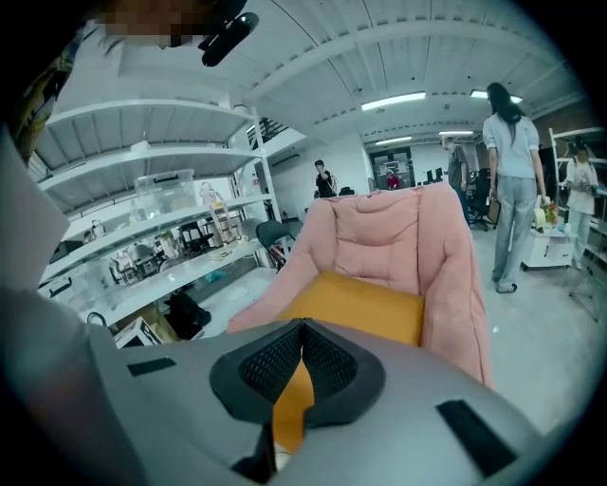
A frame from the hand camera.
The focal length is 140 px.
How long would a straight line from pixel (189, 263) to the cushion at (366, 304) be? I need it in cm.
137.8 centimeters
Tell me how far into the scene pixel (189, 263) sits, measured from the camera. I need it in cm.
106.4 centimeters
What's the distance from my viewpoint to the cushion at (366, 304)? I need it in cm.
36.4 centimeters
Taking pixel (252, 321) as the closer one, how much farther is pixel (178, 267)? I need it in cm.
63.7 centimeters
